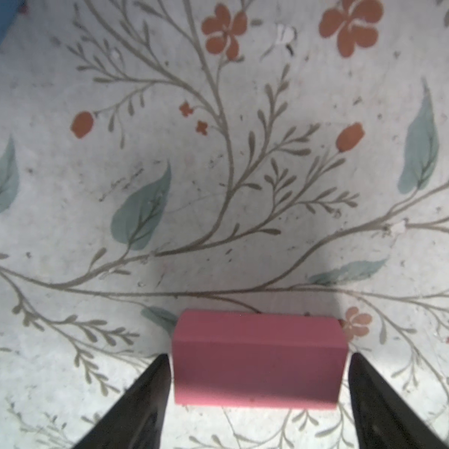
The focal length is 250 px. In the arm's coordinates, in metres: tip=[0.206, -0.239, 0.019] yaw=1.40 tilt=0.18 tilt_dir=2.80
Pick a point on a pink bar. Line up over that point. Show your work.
Pink bar: pixel (247, 359)
Spot straight below the gripper: (256, 370)
Gap right in the picture ~ -0.004 m
Gap up in the picture ~ 0.009 m
Picture right, in the arm's axes = (cos(yaw), sin(yaw)) = (cos(1.40), sin(1.40)) = (0.170, 0.985)
Picture up, in the arm's axes = (-sin(yaw), cos(yaw)) = (-0.985, 0.170)
Move = gap right * picture right + gap up * picture up = -0.004 * (0.170, 0.985) + 0.009 * (-0.985, 0.170) = (-0.010, -0.002) m
New position = tip + move = (0.206, -0.239) + (-0.010, -0.002) = (0.196, -0.241) m
Distance to move = sqrt((-0.010)**2 + (-0.002)**2) = 0.010 m
Lined up before the move (within 0.02 m)? 0.010 < 0.02, so yes
